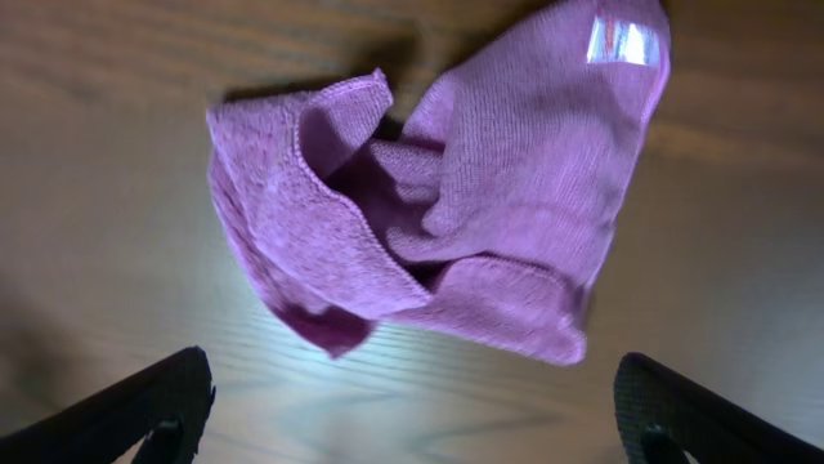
Would pushing the small white tag at (622, 40) toward the gripper mean moving it leftward in the camera's view? Answer in JSON.
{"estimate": "yes"}
If I flick the small white tag at (622, 40) sideways toward whichever left-or-right border of the image is farthest, does it go right or left? Answer in JSON.
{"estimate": "left"}
